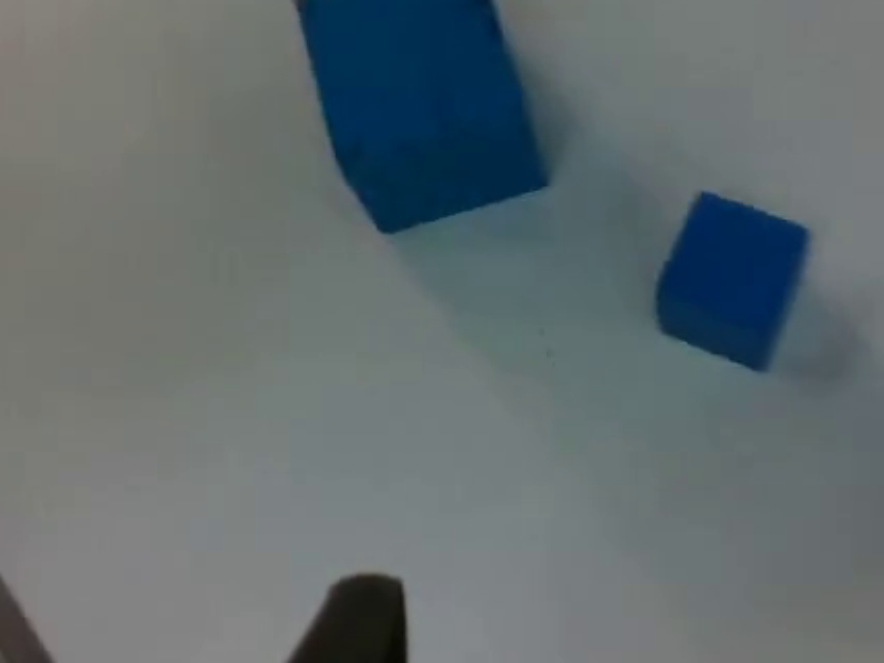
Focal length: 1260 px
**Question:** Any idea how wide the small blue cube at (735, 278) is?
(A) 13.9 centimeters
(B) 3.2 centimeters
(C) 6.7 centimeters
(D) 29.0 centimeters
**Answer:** B

